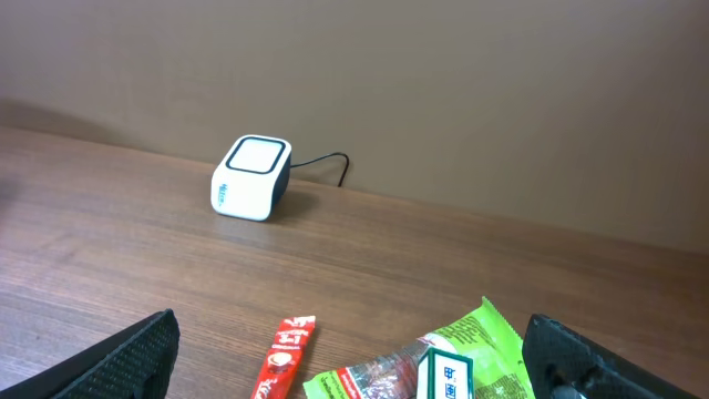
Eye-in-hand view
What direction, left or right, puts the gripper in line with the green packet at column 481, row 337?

right

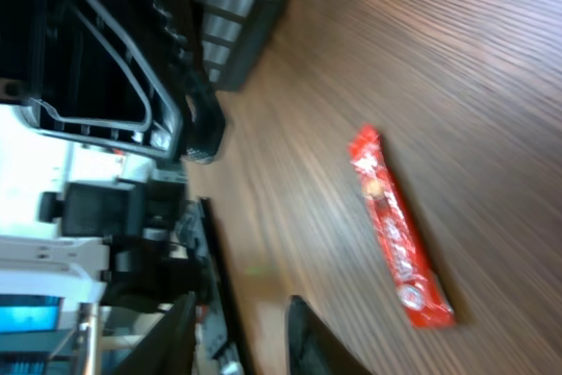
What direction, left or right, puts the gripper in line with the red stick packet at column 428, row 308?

right

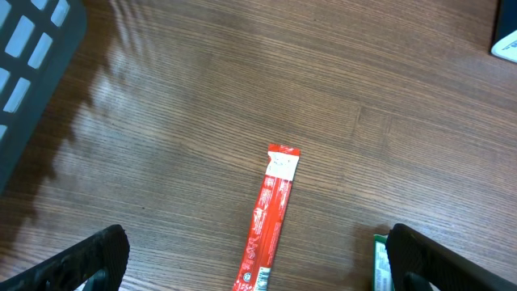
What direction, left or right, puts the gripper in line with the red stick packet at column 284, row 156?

right

